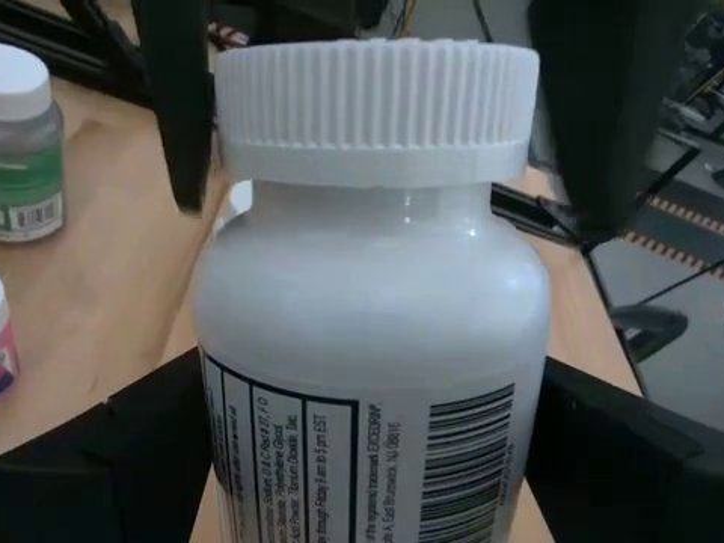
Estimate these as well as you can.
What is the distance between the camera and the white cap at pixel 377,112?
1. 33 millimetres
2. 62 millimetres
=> 2
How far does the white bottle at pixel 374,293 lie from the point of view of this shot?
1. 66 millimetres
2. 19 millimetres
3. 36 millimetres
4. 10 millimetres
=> 1
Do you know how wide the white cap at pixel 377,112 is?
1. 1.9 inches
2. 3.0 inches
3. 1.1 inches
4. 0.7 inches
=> 4
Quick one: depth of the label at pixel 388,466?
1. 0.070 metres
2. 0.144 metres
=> 1
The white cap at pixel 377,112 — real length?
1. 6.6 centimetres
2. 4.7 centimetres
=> 2
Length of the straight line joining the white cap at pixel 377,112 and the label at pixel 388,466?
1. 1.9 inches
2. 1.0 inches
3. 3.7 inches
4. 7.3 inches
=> 1
